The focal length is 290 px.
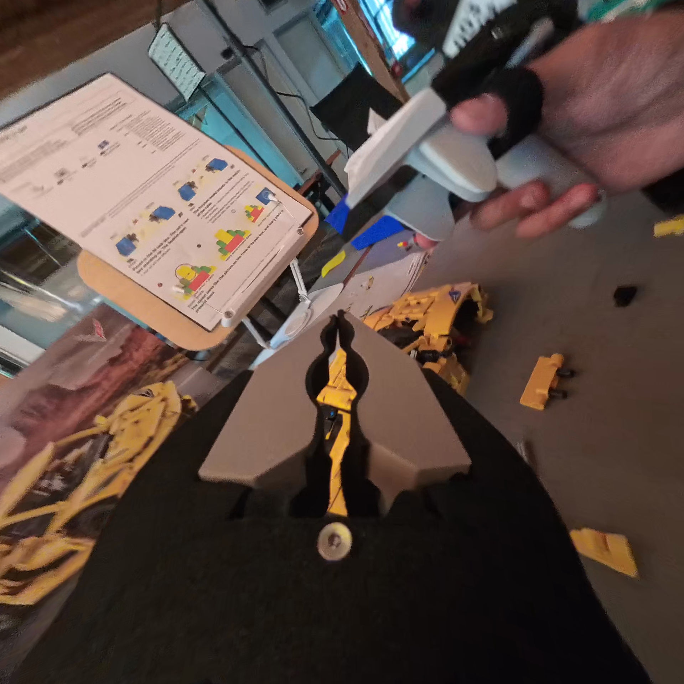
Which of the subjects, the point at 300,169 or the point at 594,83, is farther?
the point at 300,169

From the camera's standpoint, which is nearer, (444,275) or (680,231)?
(680,231)

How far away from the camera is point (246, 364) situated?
3012 mm

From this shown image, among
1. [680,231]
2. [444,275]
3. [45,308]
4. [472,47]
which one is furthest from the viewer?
[45,308]

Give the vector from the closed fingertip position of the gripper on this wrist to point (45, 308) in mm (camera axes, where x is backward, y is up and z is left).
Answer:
(-2943, 349, 3203)

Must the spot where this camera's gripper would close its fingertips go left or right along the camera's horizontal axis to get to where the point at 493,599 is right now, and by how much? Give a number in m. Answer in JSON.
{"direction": "right", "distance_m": 0.023}

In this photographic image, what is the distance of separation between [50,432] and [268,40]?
5745mm

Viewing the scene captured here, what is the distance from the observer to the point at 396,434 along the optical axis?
74 millimetres

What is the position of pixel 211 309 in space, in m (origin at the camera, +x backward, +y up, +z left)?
(-0.440, 0.049, 0.200)

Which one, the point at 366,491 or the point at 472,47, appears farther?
the point at 366,491

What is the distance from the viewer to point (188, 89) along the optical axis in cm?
205.0

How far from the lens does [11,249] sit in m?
3.041

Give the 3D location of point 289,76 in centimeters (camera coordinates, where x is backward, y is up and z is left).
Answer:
(-423.7, 391.6, 77.6)

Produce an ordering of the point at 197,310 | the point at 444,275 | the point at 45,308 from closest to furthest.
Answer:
the point at 444,275, the point at 197,310, the point at 45,308

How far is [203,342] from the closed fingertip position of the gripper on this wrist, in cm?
34.8

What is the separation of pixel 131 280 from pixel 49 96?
4176 mm

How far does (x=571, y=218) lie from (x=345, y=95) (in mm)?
1516

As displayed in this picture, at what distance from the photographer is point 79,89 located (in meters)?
0.488

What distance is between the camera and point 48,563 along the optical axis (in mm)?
322

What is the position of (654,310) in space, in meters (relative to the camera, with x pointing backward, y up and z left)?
(-0.181, 0.020, -0.197)

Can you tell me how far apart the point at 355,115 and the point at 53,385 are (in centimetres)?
147.3

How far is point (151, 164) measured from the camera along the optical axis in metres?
0.475

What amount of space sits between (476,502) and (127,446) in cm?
46.3

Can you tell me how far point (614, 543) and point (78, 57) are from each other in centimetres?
488.7

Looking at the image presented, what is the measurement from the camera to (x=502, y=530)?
0.055 m

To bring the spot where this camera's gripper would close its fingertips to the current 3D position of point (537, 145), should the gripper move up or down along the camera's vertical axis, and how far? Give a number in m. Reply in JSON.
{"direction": "up", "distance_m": 0.104}

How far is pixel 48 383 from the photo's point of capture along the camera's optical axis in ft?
1.146
